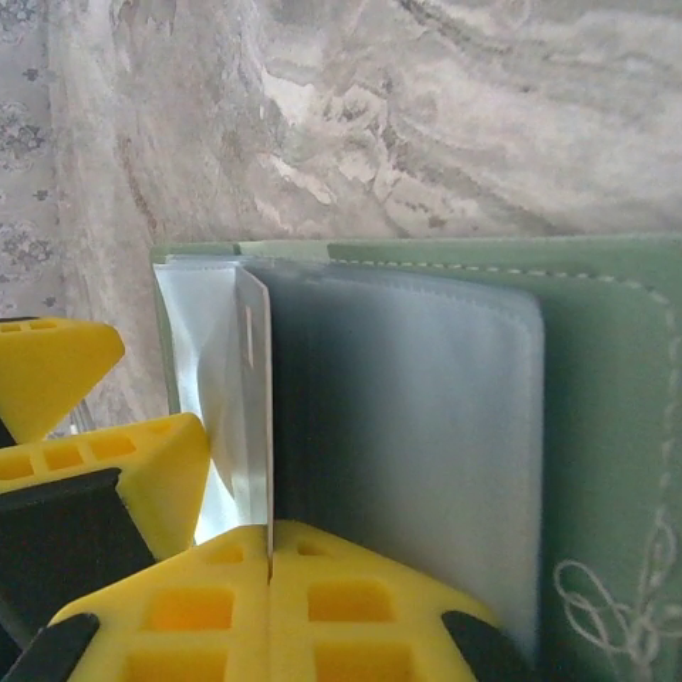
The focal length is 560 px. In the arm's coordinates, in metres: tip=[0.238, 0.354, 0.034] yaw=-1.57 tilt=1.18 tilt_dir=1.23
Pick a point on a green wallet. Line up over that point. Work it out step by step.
Green wallet: pixel (628, 465)
Spot straight below the gripper: (334, 536)
Gap right in the picture ≈ 0.049 m
Gap up in the picture ≈ 0.029 m
Picture right, in the arm's axes = (cos(yaw), sin(yaw)) = (cos(-1.57), sin(-1.57)) = (0.001, -1.000)
Picture up, in the arm's axes = (-sin(yaw), cos(yaw)) = (1.000, 0.001)
Move = gap right × picture right + gap up × picture up = 0.049 × (0.001, -1.000) + 0.029 × (1.000, 0.001) = (0.029, -0.049) m
New position = tip + move = (0.238, 0.354) + (0.029, -0.049) = (0.267, 0.305) m
Length of the move = √(0.029² + (-0.049)²) = 0.057 m
Lined up before moving (within 0.02 m)? 0.057 ≥ 0.02, so no
